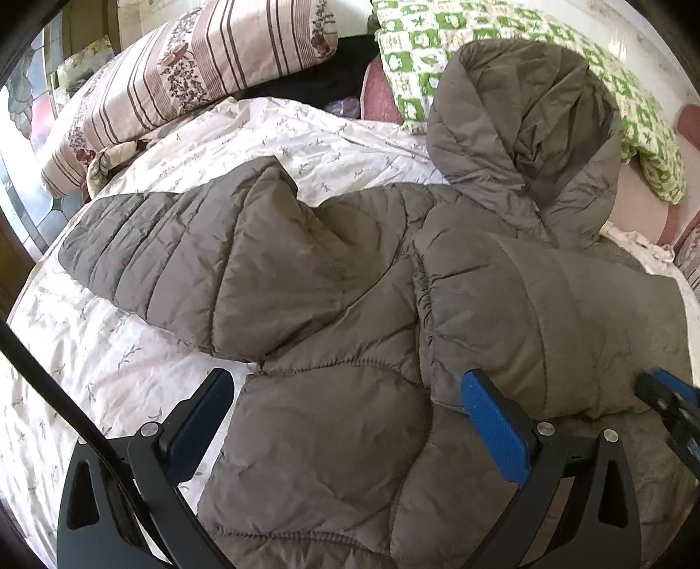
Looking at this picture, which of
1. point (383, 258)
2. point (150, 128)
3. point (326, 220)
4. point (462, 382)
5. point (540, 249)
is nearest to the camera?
point (462, 382)

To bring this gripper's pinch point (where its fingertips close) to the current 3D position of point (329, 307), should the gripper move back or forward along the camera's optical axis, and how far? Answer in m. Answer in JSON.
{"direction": "forward", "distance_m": 0.027}

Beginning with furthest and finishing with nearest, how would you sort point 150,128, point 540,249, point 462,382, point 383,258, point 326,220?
point 150,128, point 326,220, point 383,258, point 540,249, point 462,382

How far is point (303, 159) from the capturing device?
1.104 feet

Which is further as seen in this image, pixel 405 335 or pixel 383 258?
pixel 383 258

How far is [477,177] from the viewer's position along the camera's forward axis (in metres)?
0.257

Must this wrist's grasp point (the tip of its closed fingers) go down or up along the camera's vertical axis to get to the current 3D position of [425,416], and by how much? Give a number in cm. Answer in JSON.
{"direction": "down", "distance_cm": 3.0}

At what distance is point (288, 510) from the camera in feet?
0.301

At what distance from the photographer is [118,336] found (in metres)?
0.166

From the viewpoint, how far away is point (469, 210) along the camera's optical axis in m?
0.242

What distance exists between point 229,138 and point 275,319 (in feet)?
1.247

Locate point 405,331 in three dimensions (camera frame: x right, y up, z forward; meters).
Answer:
(0.034, -0.023, 0.158)

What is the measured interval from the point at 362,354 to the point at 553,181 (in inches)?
14.03

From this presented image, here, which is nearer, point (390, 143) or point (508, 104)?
point (508, 104)

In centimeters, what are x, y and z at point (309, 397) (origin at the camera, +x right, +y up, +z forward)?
(-2.0, -5.4, 13.0)

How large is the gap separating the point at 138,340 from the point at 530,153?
0.464m

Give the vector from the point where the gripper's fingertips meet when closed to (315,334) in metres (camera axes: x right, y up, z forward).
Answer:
(-0.019, 0.011, 0.024)

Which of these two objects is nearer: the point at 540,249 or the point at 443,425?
the point at 443,425

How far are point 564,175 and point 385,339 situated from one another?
0.353 metres

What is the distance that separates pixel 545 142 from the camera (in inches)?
9.15

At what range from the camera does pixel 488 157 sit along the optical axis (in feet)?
0.798

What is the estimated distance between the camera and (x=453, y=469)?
10.6 centimetres

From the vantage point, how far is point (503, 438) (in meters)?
0.067

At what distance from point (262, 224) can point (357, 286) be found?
2.89 inches

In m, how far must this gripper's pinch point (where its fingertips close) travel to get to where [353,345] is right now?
0.020

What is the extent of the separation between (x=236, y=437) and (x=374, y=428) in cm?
7.2

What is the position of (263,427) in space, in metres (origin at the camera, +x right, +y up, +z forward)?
(-0.043, -0.068, 0.120)
